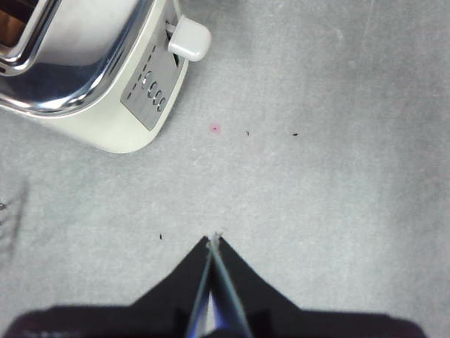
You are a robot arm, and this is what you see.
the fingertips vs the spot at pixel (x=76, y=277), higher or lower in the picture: higher
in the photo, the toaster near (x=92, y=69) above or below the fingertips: above
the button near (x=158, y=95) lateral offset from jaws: 2.0 inches to the left
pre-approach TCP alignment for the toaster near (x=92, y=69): 2.7 inches to the left / 2.4 inches up
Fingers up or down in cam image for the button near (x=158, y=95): up
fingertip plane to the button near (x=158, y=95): 6.9 inches
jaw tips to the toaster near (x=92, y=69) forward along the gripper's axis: 3.2 inches
